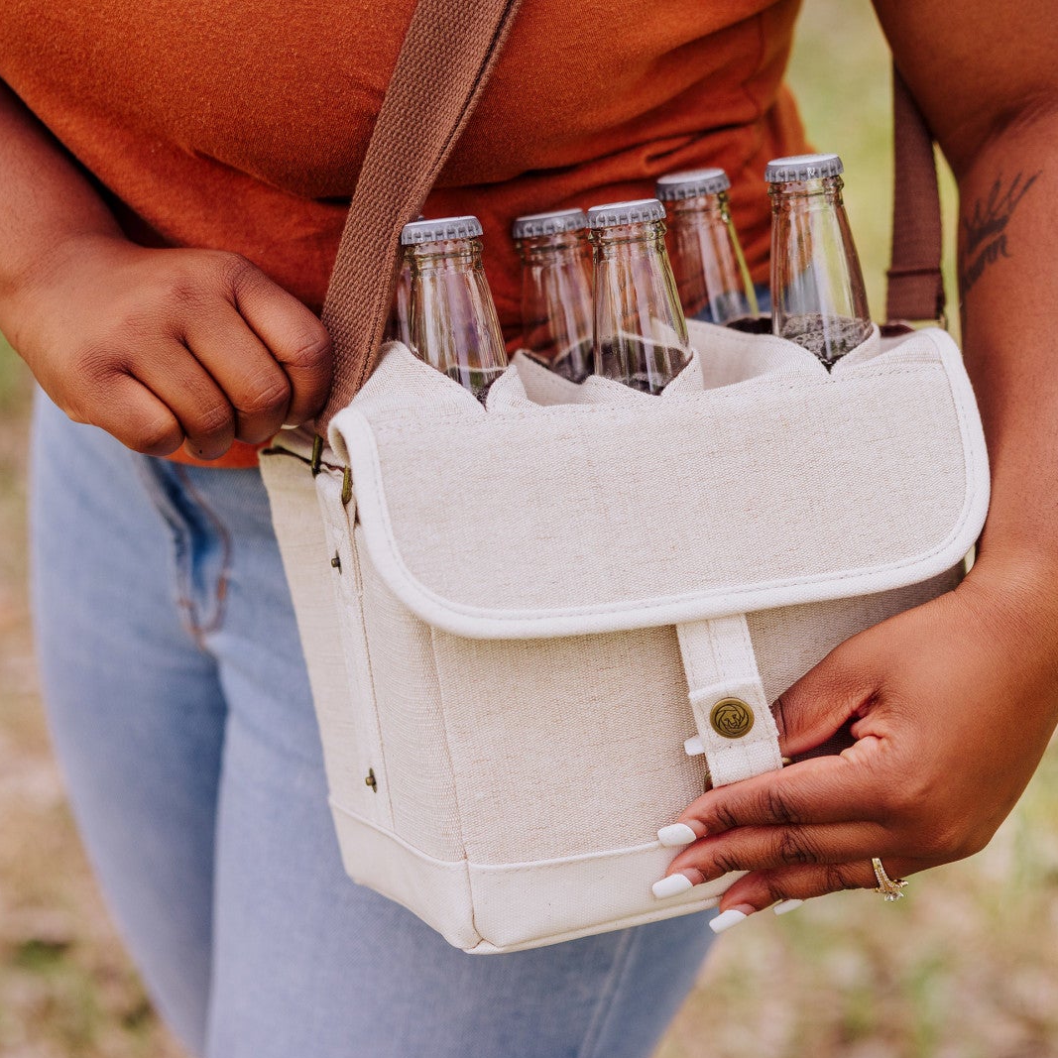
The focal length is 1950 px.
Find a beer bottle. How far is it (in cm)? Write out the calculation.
Position in the image: (813, 258)
Edges: (797, 157), (829, 365)
Size in pixels = √((829 − 797)² + (365 − 157)²) = 210 px
Actual size ≈ 7.6 cm
Depth = focal length × actual size ÷ size in pixels = 1950 × 7.6 ÷ 210 = 70.6 cm
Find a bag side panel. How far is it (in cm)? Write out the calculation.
Position in the image: (319, 627)
Edges: (284, 456), (363, 817)
Size in pixels = √((363 − 284)² + (817 − 456)²) = 370 px
Actual size ≈ 13.6 cm
Depth = focal length × actual size ÷ size in pixels = 1950 × 13.6 ÷ 370 = 71.7 cm
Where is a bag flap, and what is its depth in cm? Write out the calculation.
Position in the image: (662, 484)
Edges: (353, 508), (984, 460)
Size in pixels = √((984 − 353)² + (508 − 460)²) = 633 px
Actual size ≈ 21.1 cm
Depth = focal length × actual size ÷ size in pixels = 1950 × 21.1 ÷ 633 = 65.0 cm
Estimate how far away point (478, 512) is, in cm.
64.2
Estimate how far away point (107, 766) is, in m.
0.904
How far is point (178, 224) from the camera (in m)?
0.721
